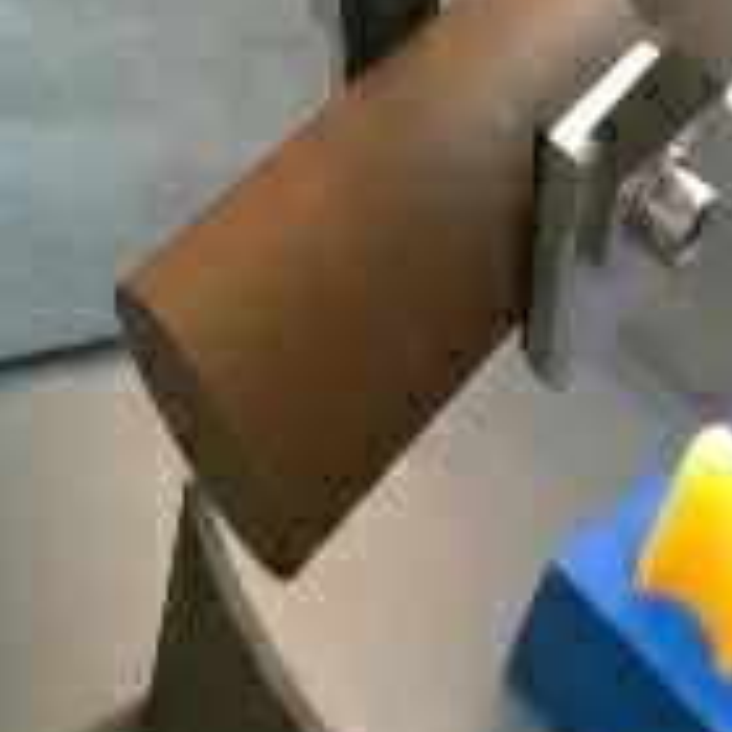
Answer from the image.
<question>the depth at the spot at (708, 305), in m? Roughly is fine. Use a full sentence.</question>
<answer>The depth of the spot at (708, 305) is 0.55 m.</answer>
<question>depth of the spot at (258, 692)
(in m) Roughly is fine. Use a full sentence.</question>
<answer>The distance from the camera to the spot at (258, 692) is 0.23 m.</answer>
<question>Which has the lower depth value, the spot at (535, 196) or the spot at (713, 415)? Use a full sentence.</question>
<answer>The spot at (535, 196) and the spot at (713, 415) differ in depth, and the closer of them is the spot at (535, 196).</answer>
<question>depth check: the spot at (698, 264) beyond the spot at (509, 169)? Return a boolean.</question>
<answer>true</answer>
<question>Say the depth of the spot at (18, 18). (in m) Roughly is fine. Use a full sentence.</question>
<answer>The distance from the camera to the spot at (18, 18) is 0.40 m.</answer>
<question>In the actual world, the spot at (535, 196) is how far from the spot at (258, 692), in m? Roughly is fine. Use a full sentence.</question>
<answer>The straight-line distance between the spot at (535, 196) and the spot at (258, 692) is 0.15 m.</answer>
